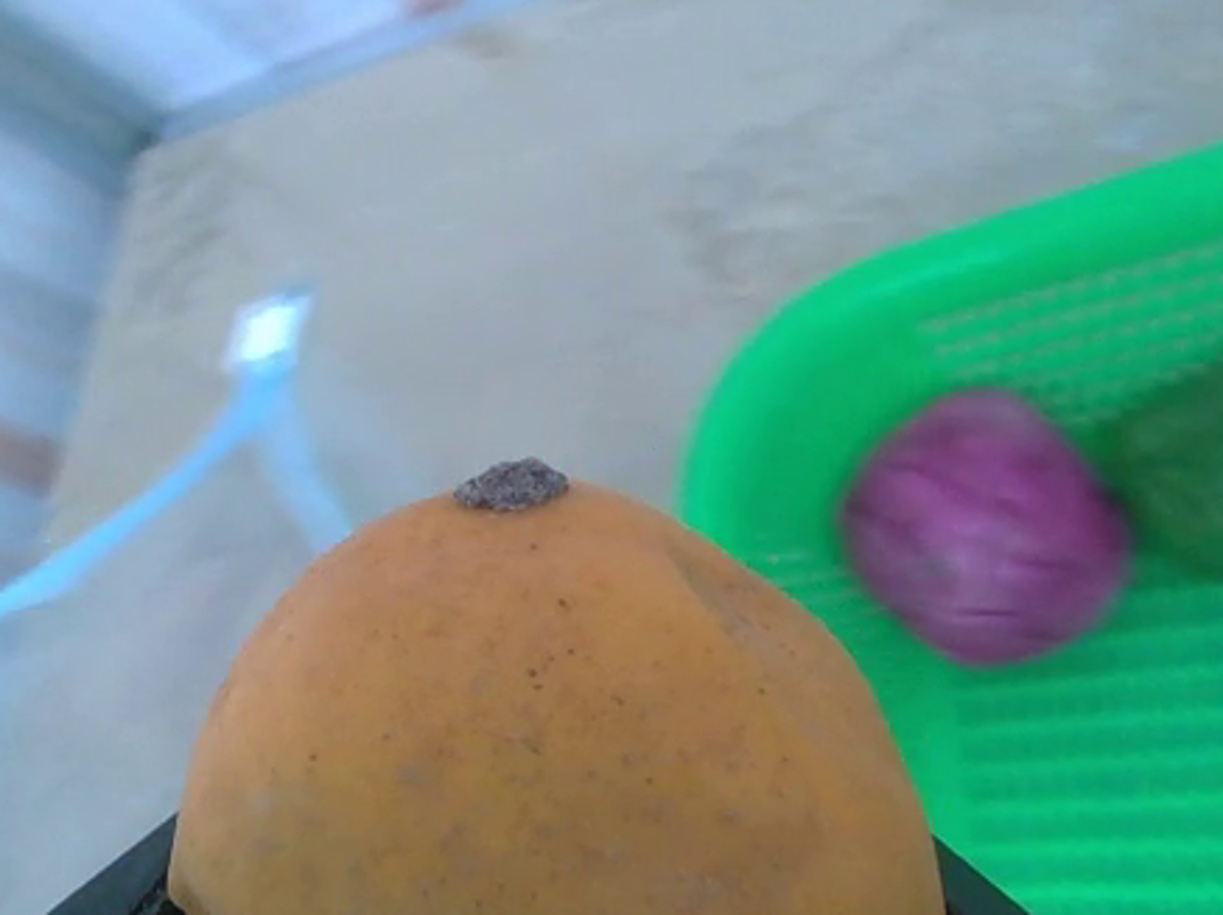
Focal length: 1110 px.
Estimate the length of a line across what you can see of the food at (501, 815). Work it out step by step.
Actual size ≈ 5.2 cm
Endpoints: (183, 815), (922, 815)
Size in the image = 922 − 183 = 739 px
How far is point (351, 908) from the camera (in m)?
0.07
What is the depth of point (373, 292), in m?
0.58
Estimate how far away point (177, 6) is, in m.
0.70
